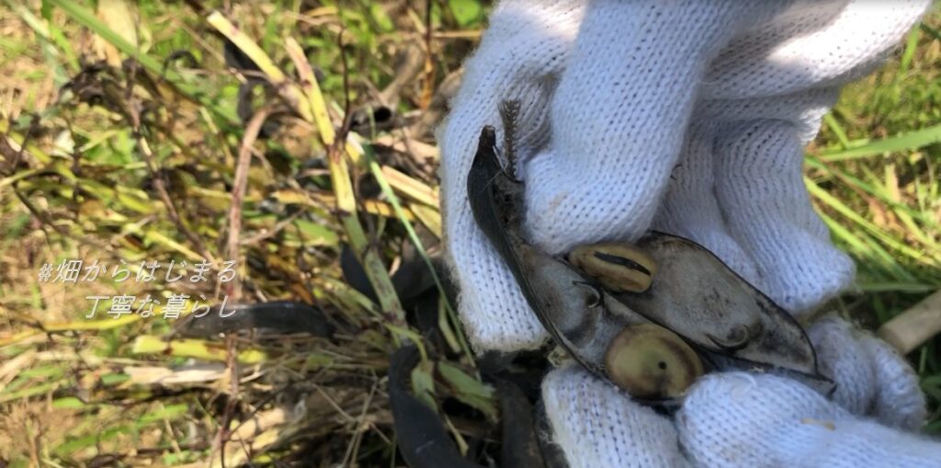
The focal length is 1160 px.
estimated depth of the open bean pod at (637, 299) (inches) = 8.2
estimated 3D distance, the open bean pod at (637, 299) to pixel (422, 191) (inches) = 4.3
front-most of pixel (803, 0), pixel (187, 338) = pixel (803, 0)
